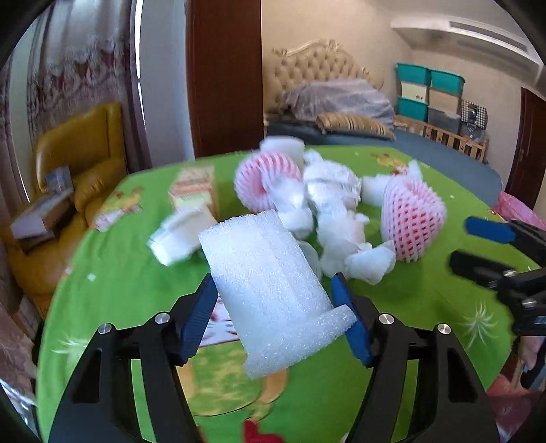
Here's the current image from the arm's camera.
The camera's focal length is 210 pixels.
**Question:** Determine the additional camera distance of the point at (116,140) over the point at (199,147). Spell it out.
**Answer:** three hundred sixty-one millimetres

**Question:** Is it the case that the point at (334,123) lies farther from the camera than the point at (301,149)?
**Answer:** yes

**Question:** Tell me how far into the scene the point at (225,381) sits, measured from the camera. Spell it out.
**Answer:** one hundred twelve millimetres

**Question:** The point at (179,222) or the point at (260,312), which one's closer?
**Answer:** the point at (260,312)

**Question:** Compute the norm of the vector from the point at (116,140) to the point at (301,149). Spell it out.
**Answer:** one thousand four hundred six millimetres

